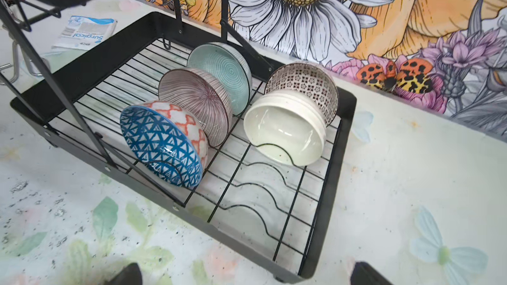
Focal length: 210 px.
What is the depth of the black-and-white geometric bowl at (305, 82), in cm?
30.2
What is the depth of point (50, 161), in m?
0.31
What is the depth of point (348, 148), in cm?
38.3
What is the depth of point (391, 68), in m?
0.47
